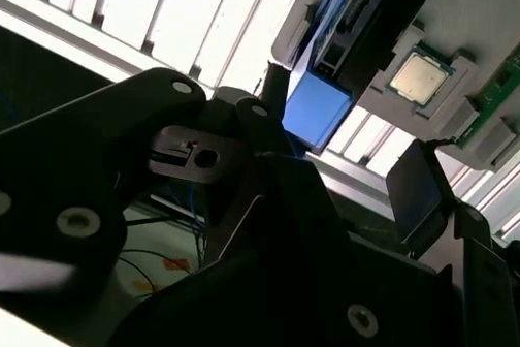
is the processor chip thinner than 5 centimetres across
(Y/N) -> Y
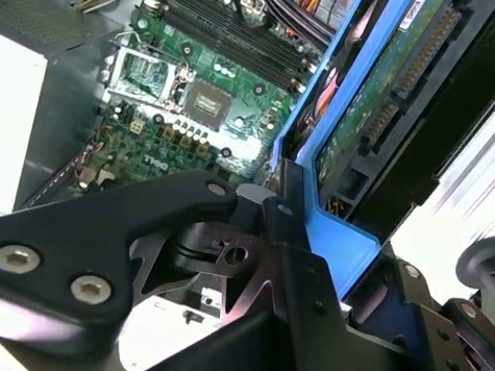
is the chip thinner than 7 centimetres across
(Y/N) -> Y
